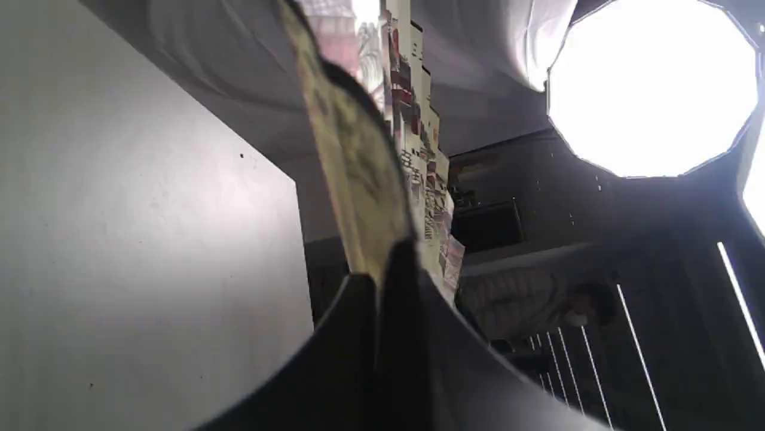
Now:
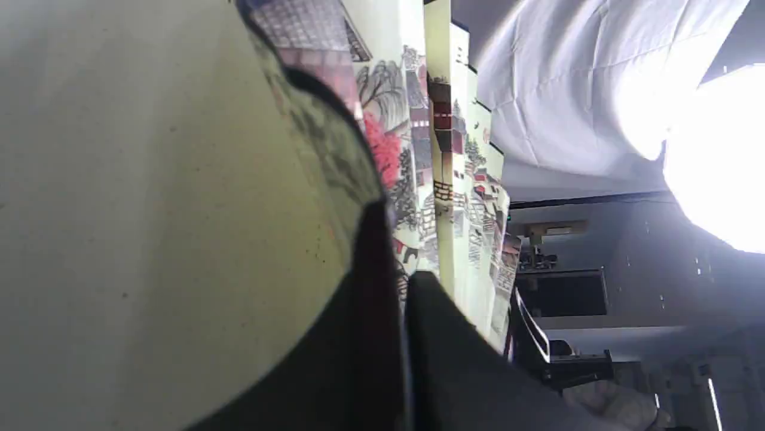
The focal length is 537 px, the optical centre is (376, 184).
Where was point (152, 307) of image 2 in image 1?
out of view
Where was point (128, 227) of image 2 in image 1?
out of view
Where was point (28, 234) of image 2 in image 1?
out of view
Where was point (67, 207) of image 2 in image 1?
out of view
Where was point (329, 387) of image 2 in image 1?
on the gripper
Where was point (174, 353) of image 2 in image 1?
out of view
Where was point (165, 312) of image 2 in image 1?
out of view
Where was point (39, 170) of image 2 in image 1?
out of view
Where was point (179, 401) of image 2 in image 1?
out of view
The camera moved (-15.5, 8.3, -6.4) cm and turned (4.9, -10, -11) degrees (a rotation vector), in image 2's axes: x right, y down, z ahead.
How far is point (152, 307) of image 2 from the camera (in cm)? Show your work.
Same point in image 1: out of view, so can't triangulate
Estimated depth ≈ 11.7 cm
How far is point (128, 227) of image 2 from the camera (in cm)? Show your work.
Same point in image 1: out of view, so can't triangulate
Estimated depth ≈ 11.2 cm
